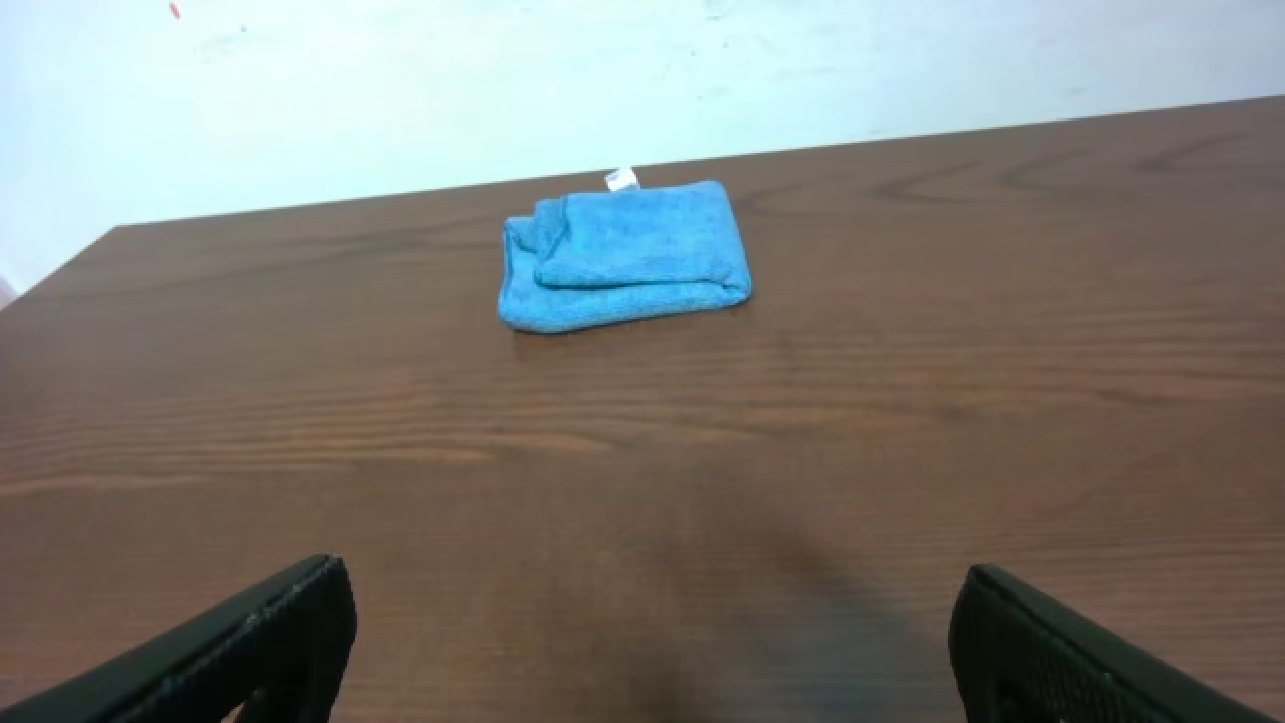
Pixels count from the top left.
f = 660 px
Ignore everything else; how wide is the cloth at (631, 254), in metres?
0.153 metres

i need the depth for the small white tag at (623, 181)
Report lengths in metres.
0.493 metres

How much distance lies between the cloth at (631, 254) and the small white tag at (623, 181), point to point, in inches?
3.9 inches

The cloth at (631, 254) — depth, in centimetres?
42.2 centimetres

